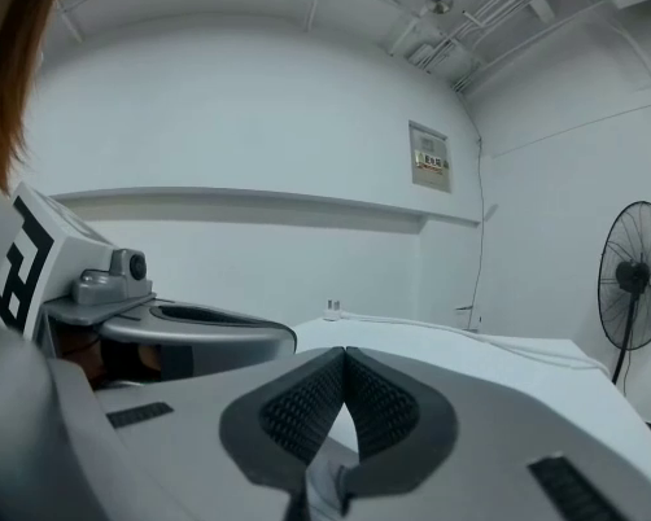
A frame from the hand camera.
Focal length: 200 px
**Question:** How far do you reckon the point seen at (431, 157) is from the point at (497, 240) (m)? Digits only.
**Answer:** 0.91

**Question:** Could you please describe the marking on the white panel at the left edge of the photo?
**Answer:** It has a bold, blocky black pattern on a white background.

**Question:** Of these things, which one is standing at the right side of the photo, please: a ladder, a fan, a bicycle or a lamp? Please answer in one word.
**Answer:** Fan

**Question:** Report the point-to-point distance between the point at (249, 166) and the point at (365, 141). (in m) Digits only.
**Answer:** 0.74

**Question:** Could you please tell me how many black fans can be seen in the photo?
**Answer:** There is one black fan.

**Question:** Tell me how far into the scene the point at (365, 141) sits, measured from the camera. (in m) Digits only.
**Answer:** 1.14

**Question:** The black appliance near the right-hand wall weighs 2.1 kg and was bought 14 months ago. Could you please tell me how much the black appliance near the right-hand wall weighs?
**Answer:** It weighs 2.1 kg.

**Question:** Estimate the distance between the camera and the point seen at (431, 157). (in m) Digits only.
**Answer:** 1.32

